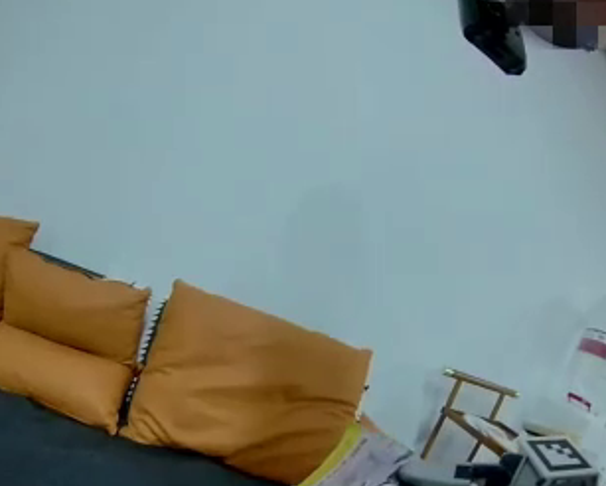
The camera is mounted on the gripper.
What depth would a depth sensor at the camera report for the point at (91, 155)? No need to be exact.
30 inches
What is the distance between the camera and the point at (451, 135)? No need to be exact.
39 inches
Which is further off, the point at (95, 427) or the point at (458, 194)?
the point at (458, 194)
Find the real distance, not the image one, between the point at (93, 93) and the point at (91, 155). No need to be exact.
8 inches
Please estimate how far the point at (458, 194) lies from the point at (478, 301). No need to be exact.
15 inches
